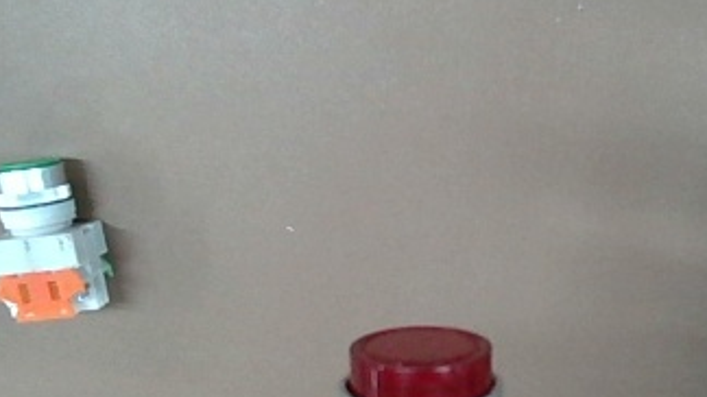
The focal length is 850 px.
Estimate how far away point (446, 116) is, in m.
0.347
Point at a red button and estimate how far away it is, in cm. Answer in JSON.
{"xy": [406, 369], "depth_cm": 13.0}
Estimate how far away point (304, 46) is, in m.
0.340
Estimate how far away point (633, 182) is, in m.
0.355
